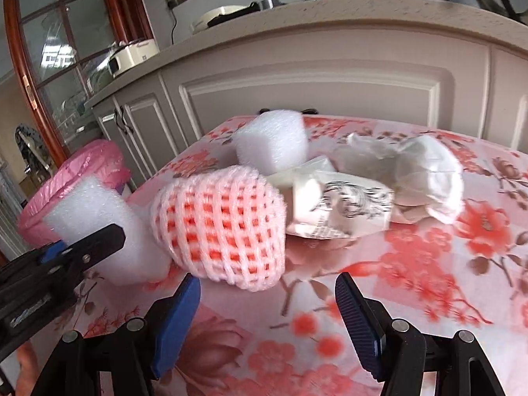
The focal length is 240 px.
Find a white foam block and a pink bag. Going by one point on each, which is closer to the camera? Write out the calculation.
White foam block: pixel (273, 143), depth ≈ 22.7 cm
Pink bag: pixel (101, 159), depth ≈ 29.3 cm
Compare the depths: 22.7 < 29.3
Closer: white foam block
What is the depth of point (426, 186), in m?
0.13
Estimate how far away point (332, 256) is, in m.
0.17
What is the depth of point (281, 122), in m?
0.23
